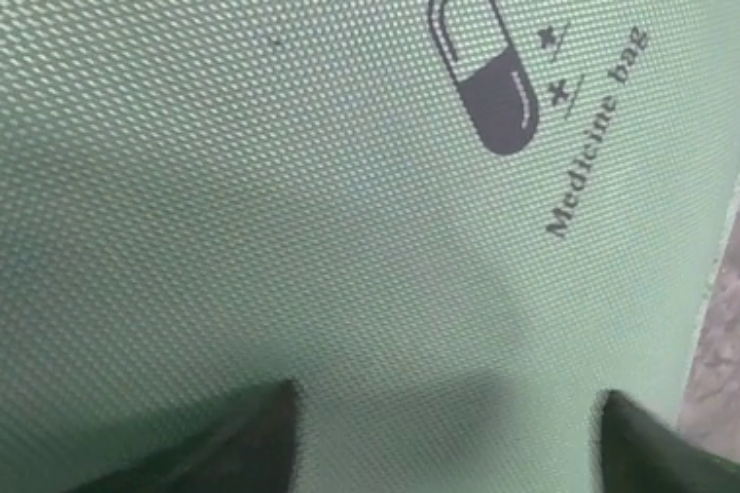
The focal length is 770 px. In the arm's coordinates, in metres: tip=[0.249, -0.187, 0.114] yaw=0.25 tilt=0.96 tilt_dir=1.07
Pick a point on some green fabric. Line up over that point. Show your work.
Green fabric: pixel (337, 131)
Spot straight below the gripper: (395, 383)
Gap right in the picture ≈ -0.014 m
Gap up in the picture ≈ 0.052 m
Picture right, in the arm's axes = (cos(yaw), sin(yaw)) = (cos(0.25), sin(0.25)) = (0.969, 0.247)
Picture up, in the arm's axes = (-sin(yaw), cos(yaw)) = (-0.247, 0.969)
Move = gap right × picture right + gap up × picture up = -0.014 × (0.969, 0.247) + 0.052 × (-0.247, 0.969) = (-0.026, 0.047) m
Target = tip + move = (0.249, -0.187) + (-0.026, 0.047) = (0.223, -0.140) m
Length of the move = √((-0.026)² + 0.047²) = 0.054 m
Already lined up (within 0.02 m)? 0.054 ≥ 0.02, so no
